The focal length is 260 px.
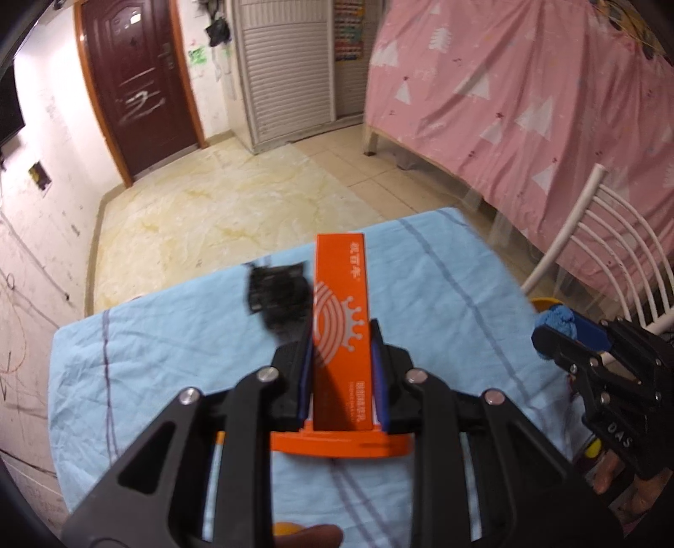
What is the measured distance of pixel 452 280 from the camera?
0.242 m

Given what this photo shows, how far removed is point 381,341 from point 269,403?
50mm

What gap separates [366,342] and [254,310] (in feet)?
0.375

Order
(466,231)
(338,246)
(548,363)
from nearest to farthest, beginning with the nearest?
1. (338,246)
2. (548,363)
3. (466,231)

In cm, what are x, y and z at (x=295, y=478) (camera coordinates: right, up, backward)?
(-3.3, -15.1, -13.7)

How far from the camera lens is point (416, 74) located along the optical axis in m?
1.135

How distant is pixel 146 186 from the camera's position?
1.712m

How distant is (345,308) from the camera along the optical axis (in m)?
0.111

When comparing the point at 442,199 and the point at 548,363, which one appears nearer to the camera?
the point at 548,363

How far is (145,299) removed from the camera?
0.725ft

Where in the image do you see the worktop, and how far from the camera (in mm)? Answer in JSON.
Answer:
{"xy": [169, 337], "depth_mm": 199}

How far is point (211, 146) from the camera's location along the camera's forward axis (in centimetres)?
205.5

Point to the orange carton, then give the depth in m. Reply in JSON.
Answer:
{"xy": [342, 312], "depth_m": 0.110}

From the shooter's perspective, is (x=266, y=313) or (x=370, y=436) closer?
(x=370, y=436)

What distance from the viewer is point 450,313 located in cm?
22.1

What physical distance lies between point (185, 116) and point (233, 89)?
61.1cm

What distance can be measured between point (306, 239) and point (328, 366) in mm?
1241

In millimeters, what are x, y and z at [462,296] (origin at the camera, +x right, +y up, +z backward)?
(117, -29, -231)

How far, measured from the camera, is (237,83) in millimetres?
1406

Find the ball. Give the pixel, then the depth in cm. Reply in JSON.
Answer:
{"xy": [556, 318], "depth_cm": 12.7}
